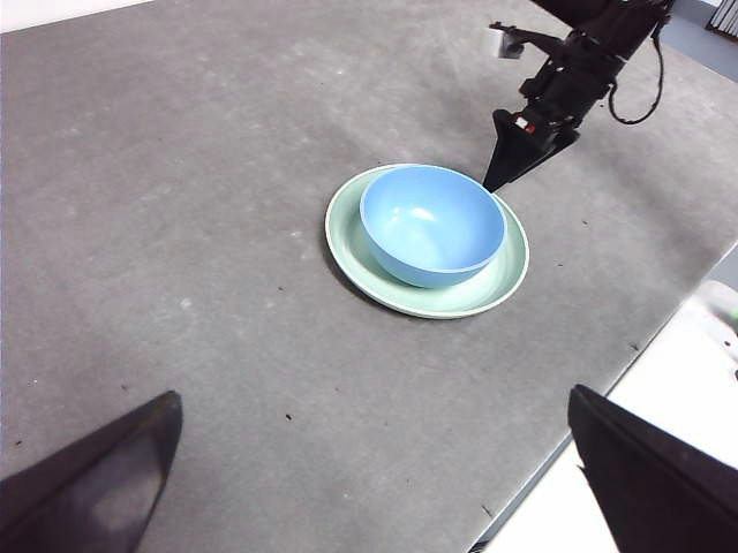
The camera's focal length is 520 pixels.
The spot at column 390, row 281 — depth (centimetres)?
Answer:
48.3 centimetres.
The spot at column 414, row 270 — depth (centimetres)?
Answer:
44.0 centimetres.
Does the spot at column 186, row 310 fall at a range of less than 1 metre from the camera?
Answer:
Yes.
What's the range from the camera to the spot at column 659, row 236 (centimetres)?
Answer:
59.1 centimetres.
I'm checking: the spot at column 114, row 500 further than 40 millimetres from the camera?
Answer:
Yes.
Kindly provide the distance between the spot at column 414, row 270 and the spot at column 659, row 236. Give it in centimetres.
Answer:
32.4 centimetres.
